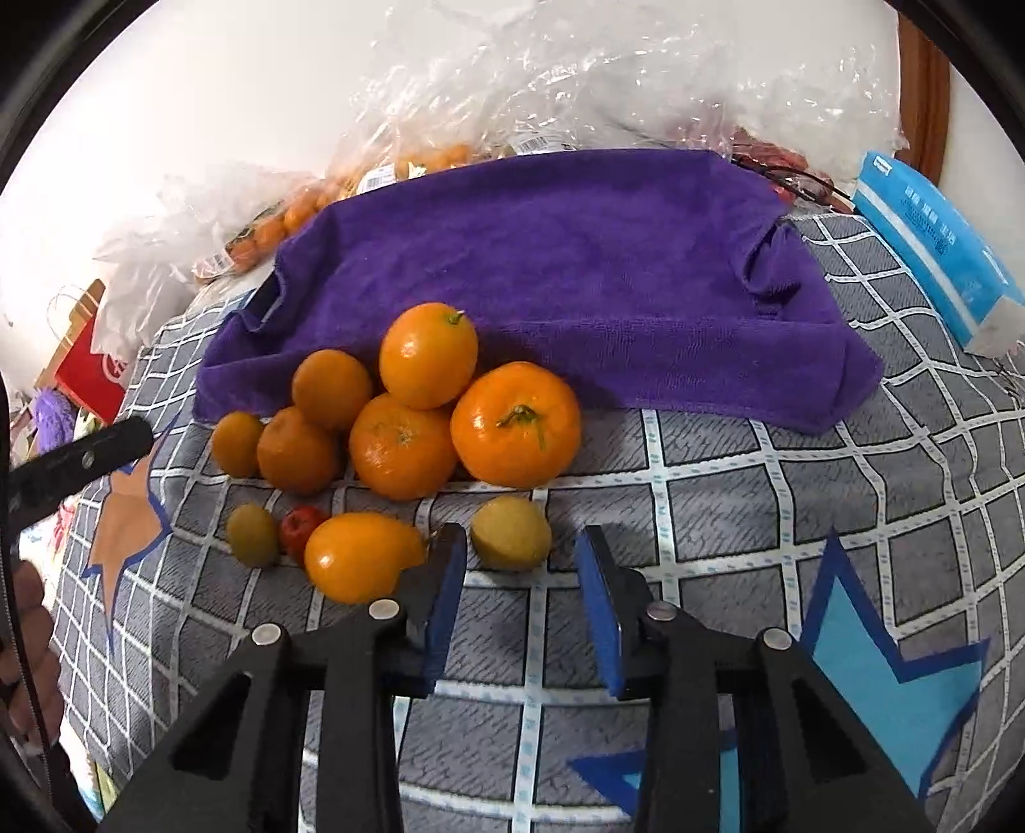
Of the purple towel at (653, 279) and the small red fruit at (300, 521), the one farther from the camera is the purple towel.
The breadth of the oval orange fruit at (517, 418) is about 41 mm.
The oval orange fruit at (517, 418) sits 116 mm from the camera.
